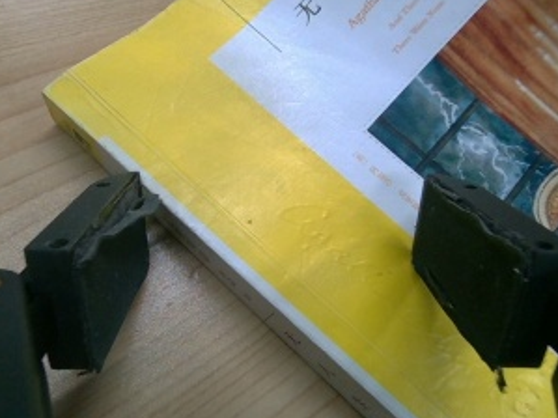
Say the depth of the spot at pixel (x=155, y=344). 9.3 centimetres
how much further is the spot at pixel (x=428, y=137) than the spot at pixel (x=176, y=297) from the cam 2.1 centimetres
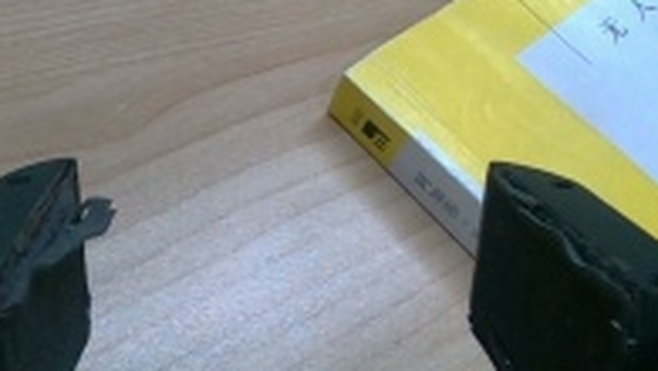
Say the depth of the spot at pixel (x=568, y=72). 18.5 centimetres
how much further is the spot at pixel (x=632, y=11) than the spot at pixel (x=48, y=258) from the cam 12.0 centimetres
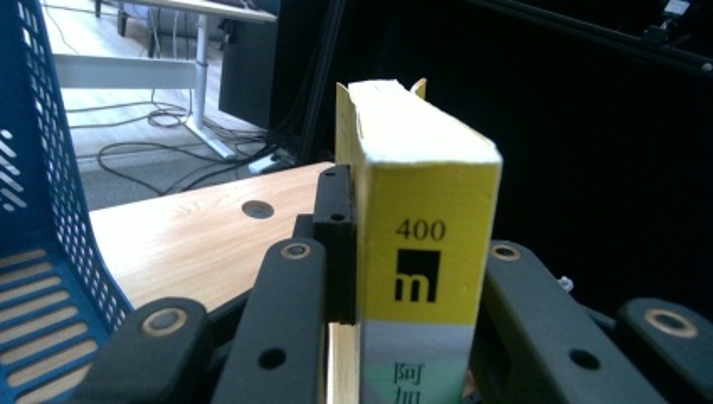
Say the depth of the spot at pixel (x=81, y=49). 253.4 centimetres
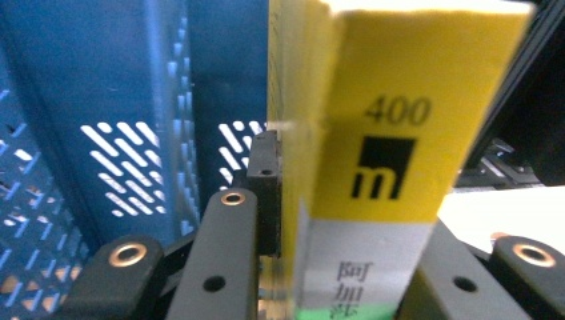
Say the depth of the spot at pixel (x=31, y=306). 14.8 centimetres
